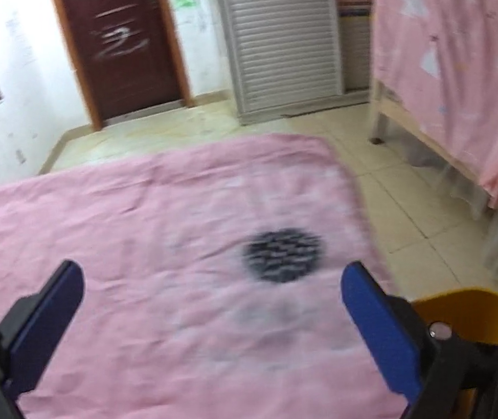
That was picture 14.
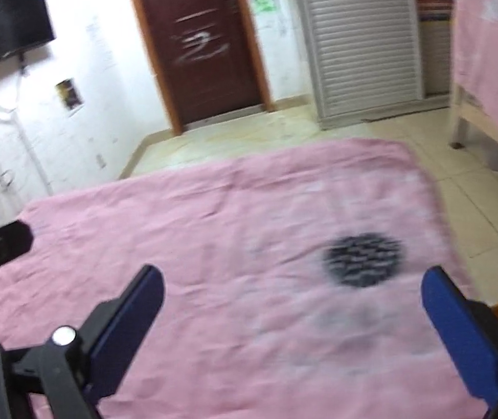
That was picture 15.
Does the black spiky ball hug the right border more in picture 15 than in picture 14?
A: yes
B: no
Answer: A
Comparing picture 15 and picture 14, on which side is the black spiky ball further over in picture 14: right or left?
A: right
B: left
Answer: B
